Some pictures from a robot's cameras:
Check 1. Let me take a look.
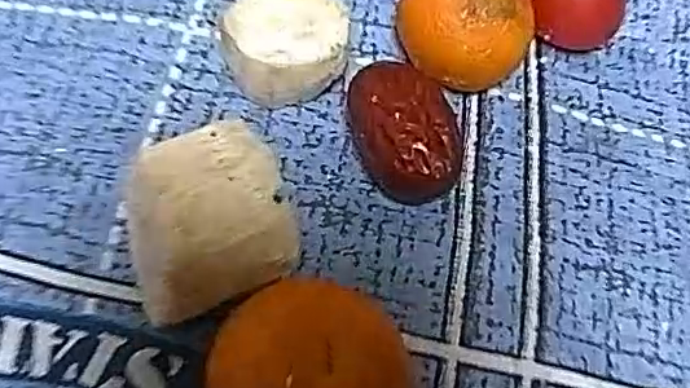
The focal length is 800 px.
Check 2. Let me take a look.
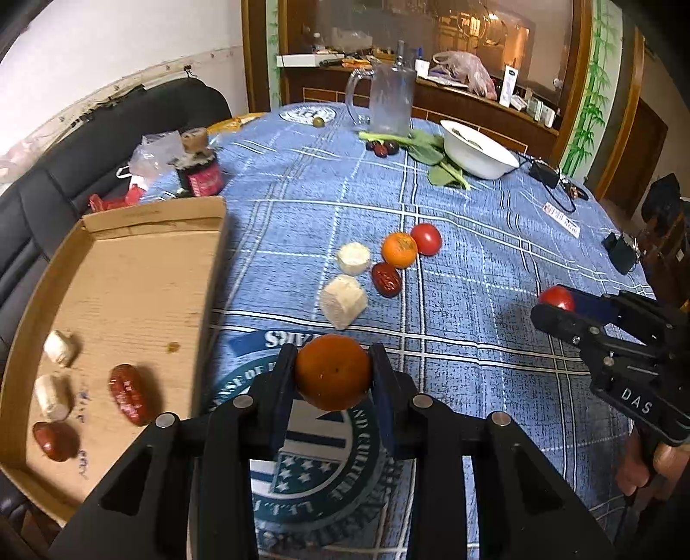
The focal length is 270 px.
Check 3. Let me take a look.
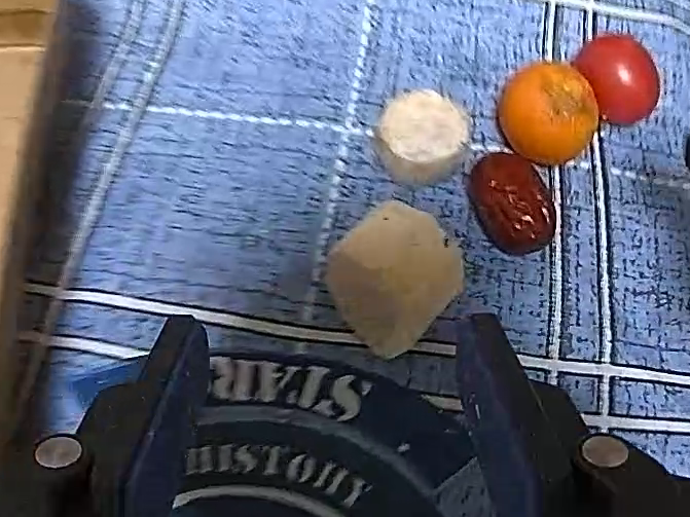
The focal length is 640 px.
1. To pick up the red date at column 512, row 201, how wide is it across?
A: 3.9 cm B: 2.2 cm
B
